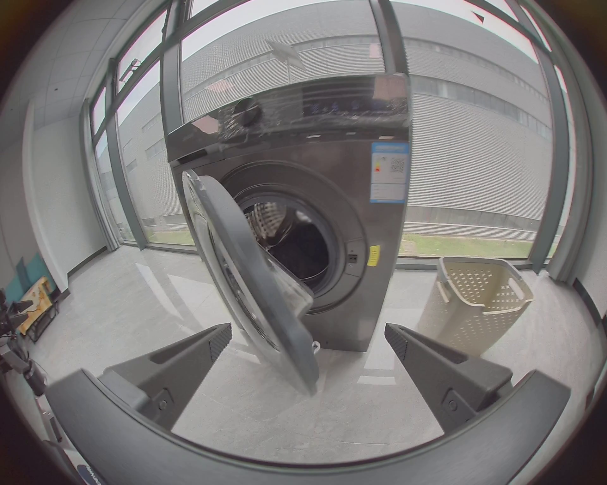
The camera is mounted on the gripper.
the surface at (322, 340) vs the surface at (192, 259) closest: The surface at (322, 340)
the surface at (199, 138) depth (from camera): 0.301 m
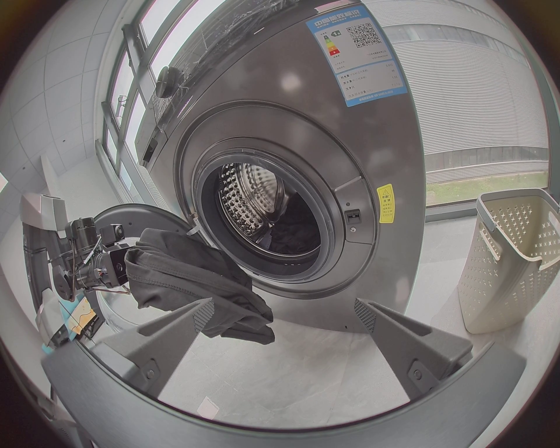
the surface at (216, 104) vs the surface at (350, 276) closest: The surface at (216, 104)
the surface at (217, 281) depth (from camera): 0.171 m
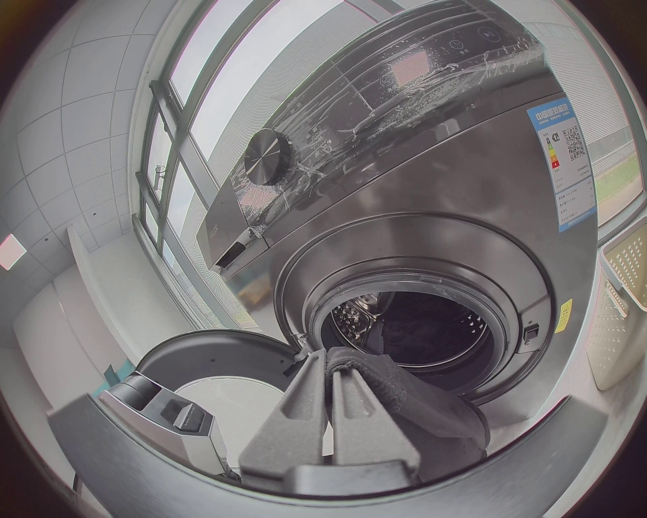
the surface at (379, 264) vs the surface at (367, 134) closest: The surface at (367, 134)
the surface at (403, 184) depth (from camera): 0.129 m
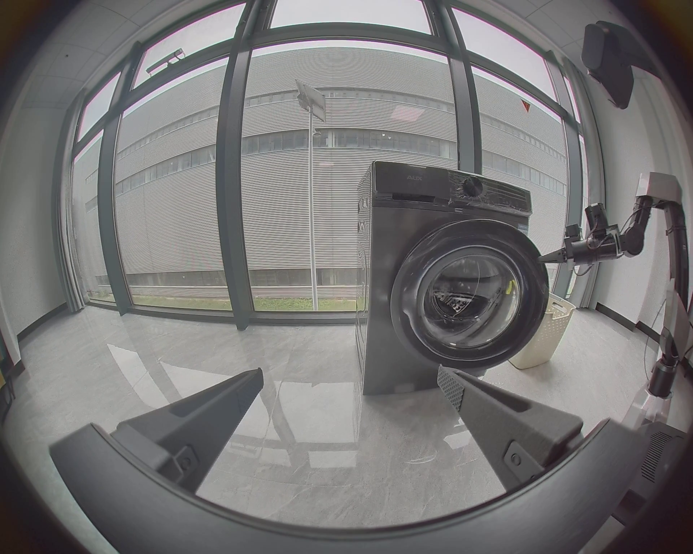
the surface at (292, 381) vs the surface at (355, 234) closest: The surface at (292, 381)
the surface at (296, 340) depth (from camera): 1.052 m
